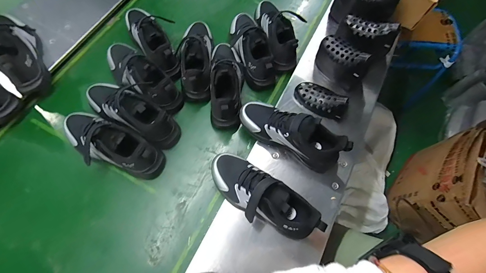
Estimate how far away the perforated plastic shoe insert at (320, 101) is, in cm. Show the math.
Edges: (294, 90), (346, 111)
Actual size across the view ≈ 14.7 cm
Apparent size = √((346 - 294)² + (111 - 90)²) = 56 px
Focal length ≈ 250 px
Depth = focal length · actual size / apparent size = 250 · 14.7 / 56 = 65.6 cm
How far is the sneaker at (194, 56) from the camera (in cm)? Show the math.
Edges: (197, 21), (191, 102)
Actual size across the view ≈ 22.3 cm
Apparent size = √((197 - 191)² + (102 - 21)²) = 81 px
Depth = focal length · actual size / apparent size = 250 · 22.3 / 81 = 68.8 cm
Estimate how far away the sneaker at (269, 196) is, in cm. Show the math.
Edges: (211, 163), (324, 231)
Actual size across the view ≈ 27.5 cm
Apparent size = √((324 - 211)² + (231 - 163)²) = 132 px
Depth = focal length · actual size / apparent size = 250 · 27.5 / 132 = 52.1 cm
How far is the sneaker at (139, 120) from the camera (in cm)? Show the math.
Edges: (87, 88), (180, 138)
Actual size across the view ≈ 25.3 cm
Apparent size = √((180 - 87)² + (138 - 88)²) = 106 px
Depth = focal length · actual size / apparent size = 250 · 25.3 / 106 = 59.7 cm
